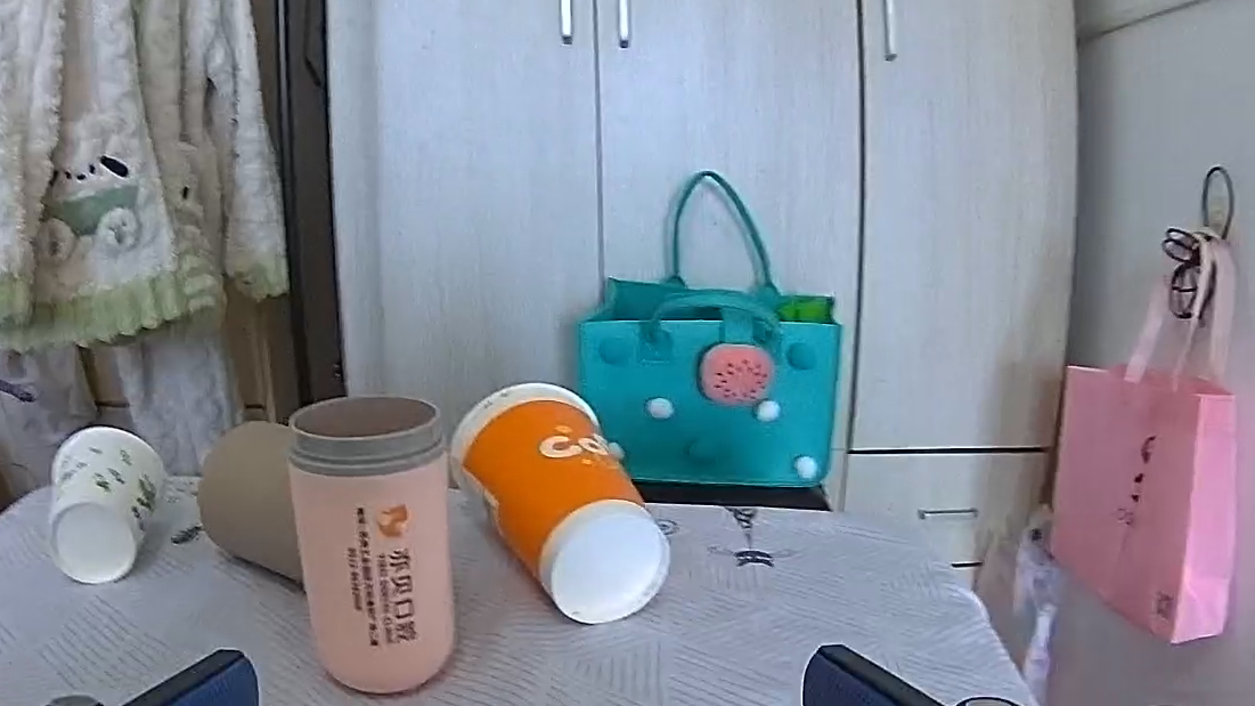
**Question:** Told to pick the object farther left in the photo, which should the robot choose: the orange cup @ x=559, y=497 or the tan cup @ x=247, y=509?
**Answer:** The tan cup

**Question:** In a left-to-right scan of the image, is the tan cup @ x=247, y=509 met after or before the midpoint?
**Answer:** Before

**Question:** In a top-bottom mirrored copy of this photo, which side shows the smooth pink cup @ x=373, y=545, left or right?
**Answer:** Left

